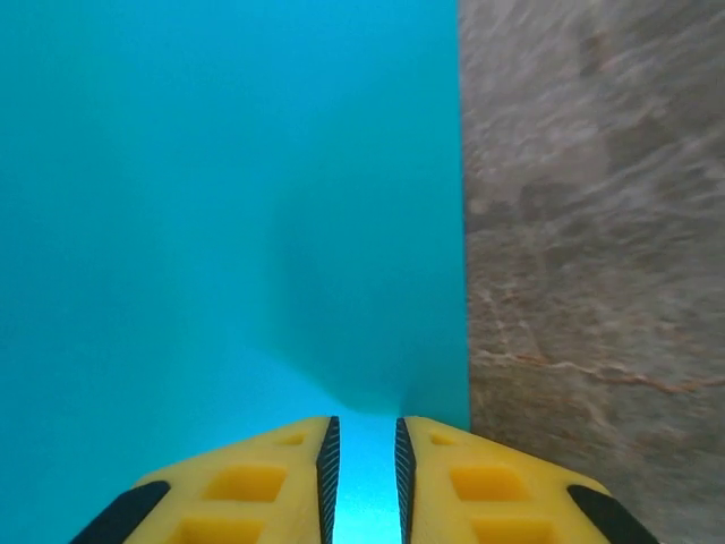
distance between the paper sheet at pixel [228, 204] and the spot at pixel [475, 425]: 2.6 inches
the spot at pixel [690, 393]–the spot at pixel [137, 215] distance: 4.3 inches
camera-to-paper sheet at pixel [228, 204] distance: 3.6 inches
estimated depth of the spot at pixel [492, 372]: 3.1 inches
